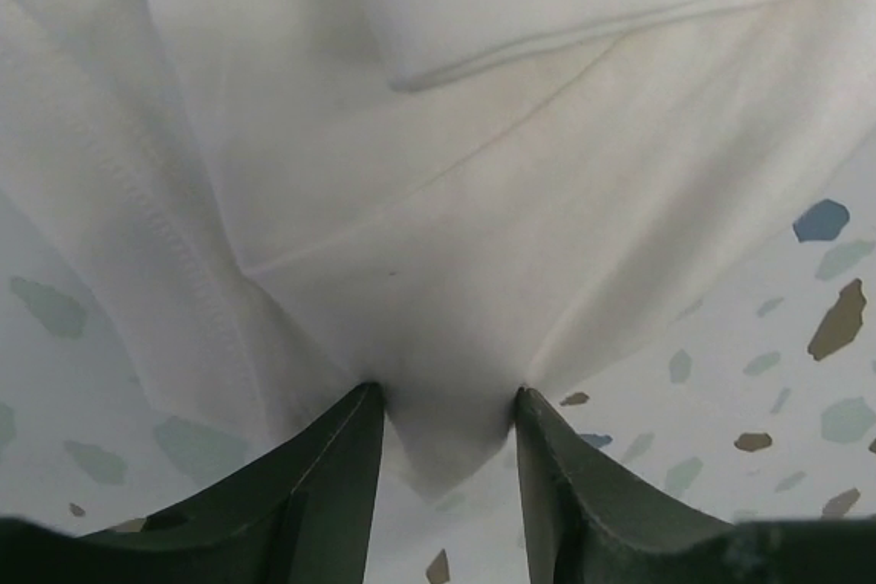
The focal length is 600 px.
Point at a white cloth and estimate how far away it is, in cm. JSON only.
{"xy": [482, 233], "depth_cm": 13.3}
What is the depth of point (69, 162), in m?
0.112
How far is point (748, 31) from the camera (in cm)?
12.3
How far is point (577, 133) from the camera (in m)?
0.127
